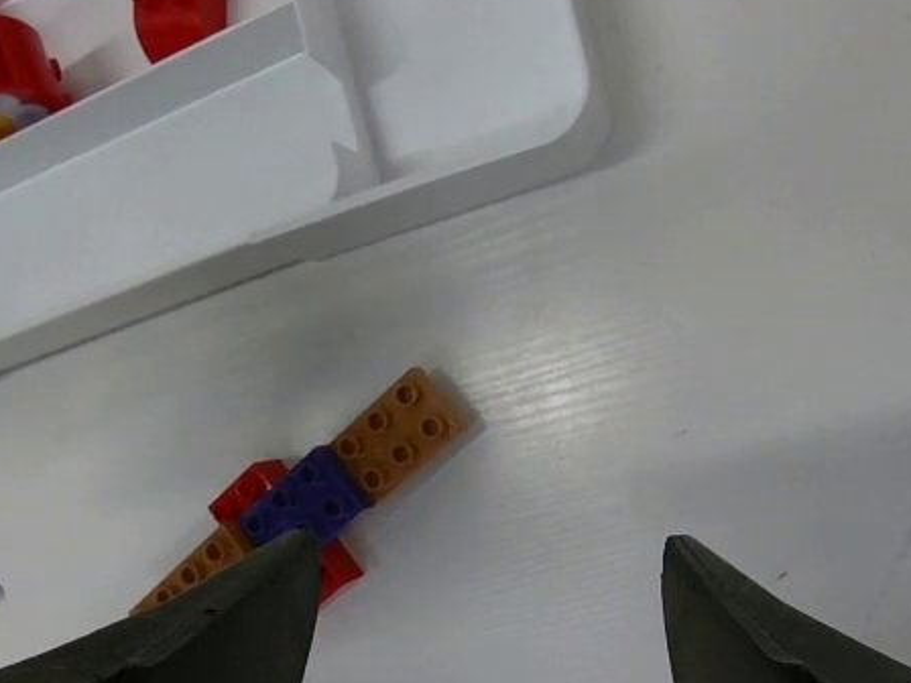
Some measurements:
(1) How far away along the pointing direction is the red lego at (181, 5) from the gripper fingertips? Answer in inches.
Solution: 10.1 inches.
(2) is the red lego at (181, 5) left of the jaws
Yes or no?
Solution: Yes.
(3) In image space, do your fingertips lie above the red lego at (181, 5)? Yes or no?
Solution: No.
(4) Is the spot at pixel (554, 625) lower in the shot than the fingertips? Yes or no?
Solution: Yes.
